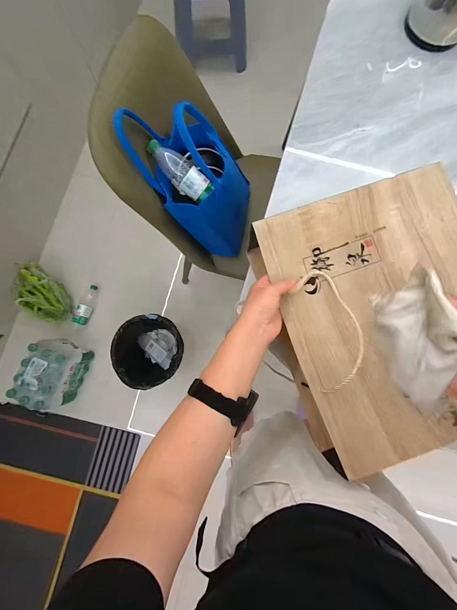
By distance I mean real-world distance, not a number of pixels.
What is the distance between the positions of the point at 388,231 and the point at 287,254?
0.172 metres

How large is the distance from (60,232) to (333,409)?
1.448 m

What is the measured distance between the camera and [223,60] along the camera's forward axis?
4.552ft

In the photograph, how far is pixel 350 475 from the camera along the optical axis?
1.201 ft

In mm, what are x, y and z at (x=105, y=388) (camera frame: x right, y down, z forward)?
(-569, 384, 1235)

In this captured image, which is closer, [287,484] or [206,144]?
[287,484]

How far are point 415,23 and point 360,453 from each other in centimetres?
88.8

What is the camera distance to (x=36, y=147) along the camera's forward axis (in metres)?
1.216

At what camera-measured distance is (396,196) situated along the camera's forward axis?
0.432 m

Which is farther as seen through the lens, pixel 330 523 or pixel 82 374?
pixel 82 374

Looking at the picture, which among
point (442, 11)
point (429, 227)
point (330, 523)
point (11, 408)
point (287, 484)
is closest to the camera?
point (330, 523)

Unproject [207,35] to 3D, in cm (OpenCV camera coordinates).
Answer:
(-10.1, -129.5, 128.4)

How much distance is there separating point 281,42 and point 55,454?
236.0 cm

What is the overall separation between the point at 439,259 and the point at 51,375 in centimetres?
117.2

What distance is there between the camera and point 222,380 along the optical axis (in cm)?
33.3

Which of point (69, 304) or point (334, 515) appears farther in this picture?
point (69, 304)

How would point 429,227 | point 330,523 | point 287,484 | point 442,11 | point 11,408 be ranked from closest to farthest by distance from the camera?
point 330,523, point 287,484, point 429,227, point 442,11, point 11,408

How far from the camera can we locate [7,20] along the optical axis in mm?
905

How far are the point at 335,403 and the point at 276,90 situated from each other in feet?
5.693

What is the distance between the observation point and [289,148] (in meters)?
0.572

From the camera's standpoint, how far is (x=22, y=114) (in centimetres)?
112.9

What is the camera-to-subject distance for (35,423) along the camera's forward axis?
118.9 cm

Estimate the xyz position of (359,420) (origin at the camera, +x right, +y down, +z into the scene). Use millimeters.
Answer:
(190, 167, 388)
